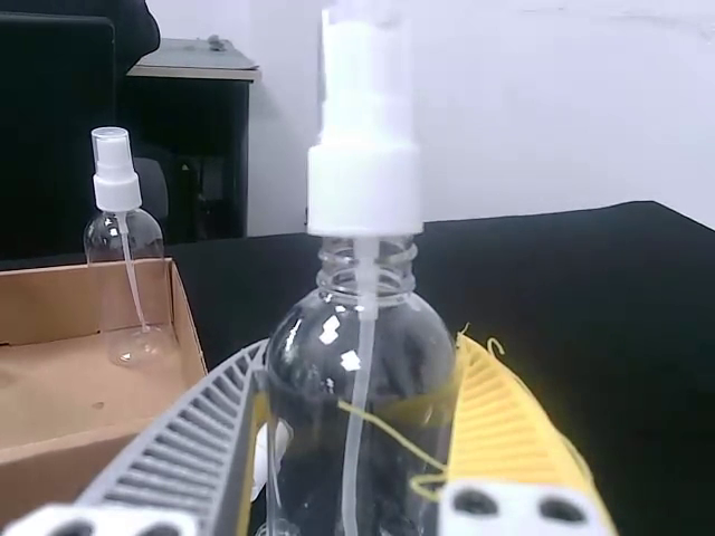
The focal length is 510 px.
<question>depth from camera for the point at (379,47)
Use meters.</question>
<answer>0.10 m.</answer>
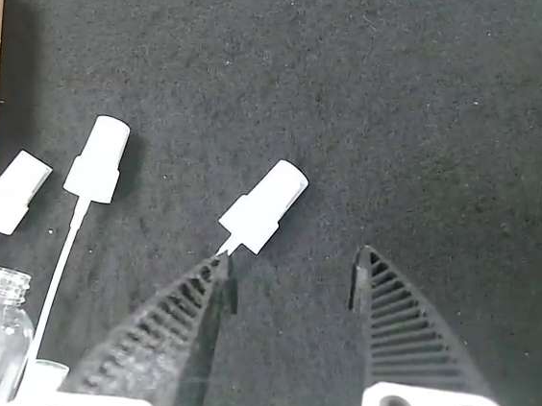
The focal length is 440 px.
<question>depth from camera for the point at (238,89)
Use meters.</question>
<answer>0.23 m.</answer>
